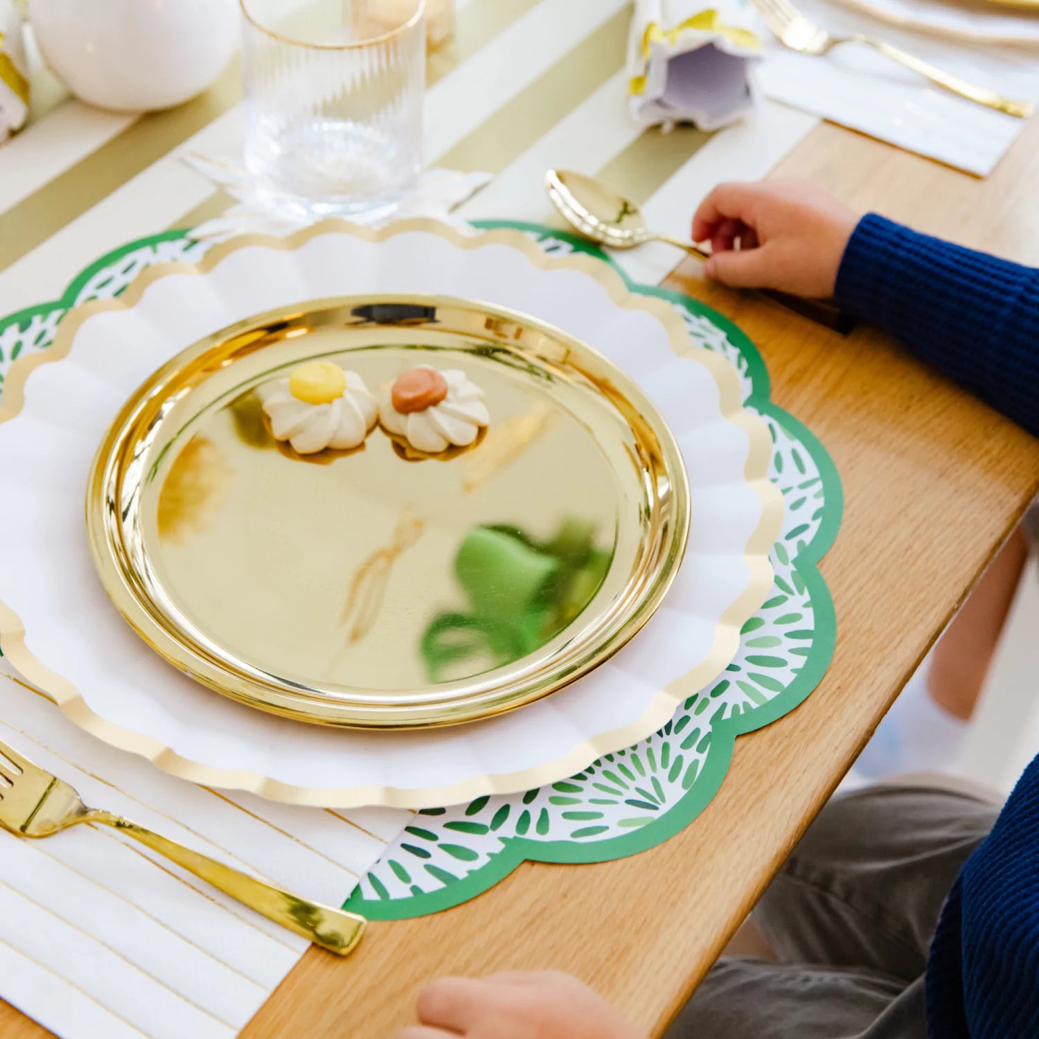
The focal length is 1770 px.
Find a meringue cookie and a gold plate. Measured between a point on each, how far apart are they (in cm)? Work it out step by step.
Meringue cookie: at (324, 415), depth ≈ 56.5 cm
Gold plate: at (390, 521), depth ≈ 55.3 cm
Difference in the image plane ≈ 4.0 cm
Depth difference = 56.5 - 55.3 = 1.2 cm
Distance = √(difference in the image plane² + depth difference²) = √(4.0² + 1.2²) = 4.2 cm
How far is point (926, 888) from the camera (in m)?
0.642
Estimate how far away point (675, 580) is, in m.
0.544
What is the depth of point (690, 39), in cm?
68.0
